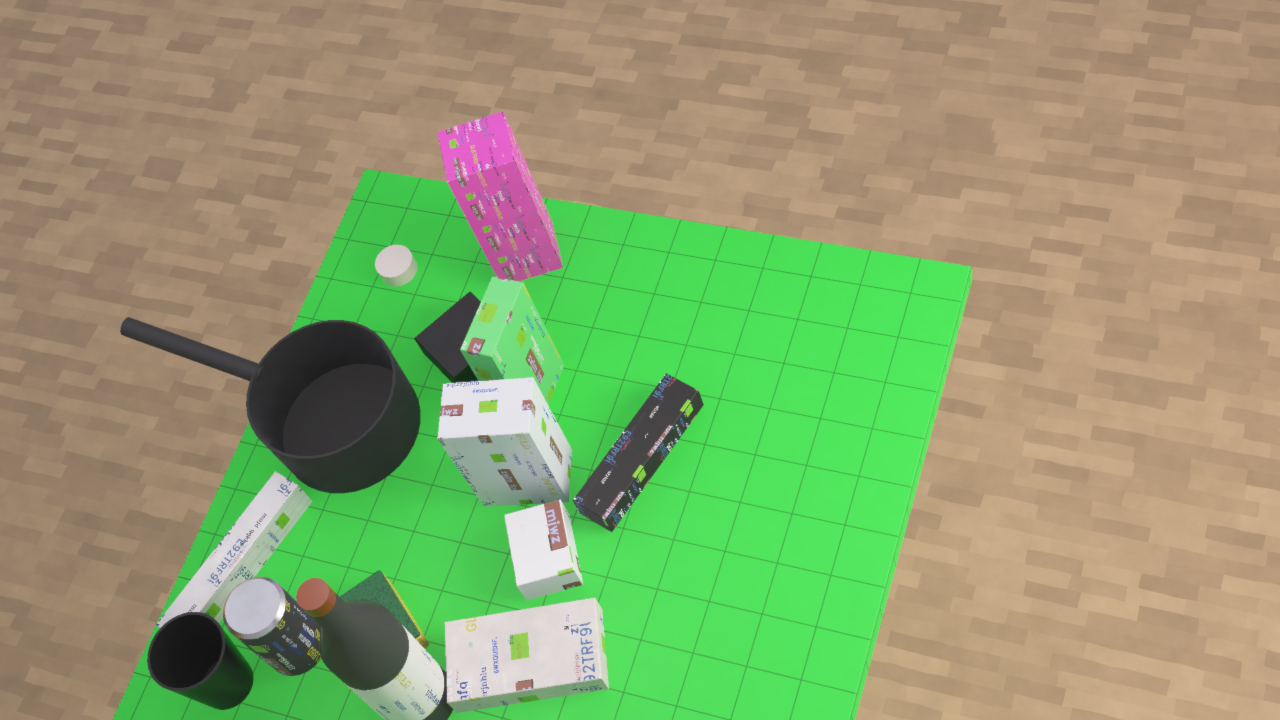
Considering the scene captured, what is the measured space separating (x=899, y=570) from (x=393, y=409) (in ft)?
3.676

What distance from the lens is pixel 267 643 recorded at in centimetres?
167.0

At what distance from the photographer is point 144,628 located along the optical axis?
2868 millimetres

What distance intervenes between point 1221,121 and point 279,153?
69.97 inches

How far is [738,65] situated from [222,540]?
1.715m

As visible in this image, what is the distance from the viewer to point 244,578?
71.17 inches

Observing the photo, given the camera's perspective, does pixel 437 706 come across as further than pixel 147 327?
No

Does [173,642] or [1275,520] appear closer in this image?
[173,642]

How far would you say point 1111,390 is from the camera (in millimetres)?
2723

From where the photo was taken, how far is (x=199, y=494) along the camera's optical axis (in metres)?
2.977

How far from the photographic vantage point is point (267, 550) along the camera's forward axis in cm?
182.2

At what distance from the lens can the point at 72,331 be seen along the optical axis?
3.214 metres

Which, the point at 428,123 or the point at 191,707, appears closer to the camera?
the point at 191,707

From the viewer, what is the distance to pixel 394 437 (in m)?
1.817

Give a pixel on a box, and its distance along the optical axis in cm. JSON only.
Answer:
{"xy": [242, 549], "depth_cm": 179.1}

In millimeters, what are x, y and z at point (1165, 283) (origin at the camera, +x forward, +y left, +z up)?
(2797, -877, 128)

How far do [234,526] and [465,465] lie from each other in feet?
0.927

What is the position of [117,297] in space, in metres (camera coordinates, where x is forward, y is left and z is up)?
(3.232, 1.008, 0.121)
